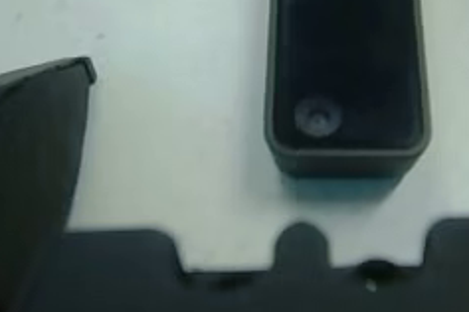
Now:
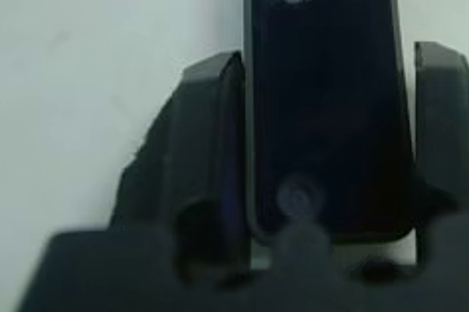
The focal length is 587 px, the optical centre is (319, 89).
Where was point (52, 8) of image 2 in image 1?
hidden
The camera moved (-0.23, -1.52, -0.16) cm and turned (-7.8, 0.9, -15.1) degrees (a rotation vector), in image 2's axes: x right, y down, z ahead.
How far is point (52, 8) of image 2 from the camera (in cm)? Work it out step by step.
Same point in image 1: hidden, so can't triangulate
Depth by eye ≈ 11.4 cm
